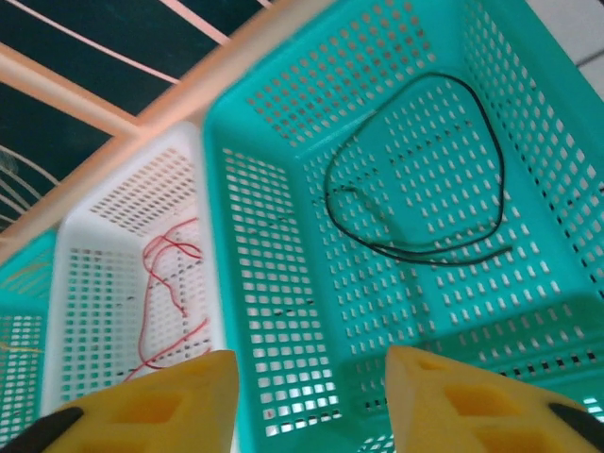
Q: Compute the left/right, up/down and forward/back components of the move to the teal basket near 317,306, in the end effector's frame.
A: 1.2 cm right; 14.4 cm down; 21.0 cm forward
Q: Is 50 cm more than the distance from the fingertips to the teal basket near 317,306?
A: yes
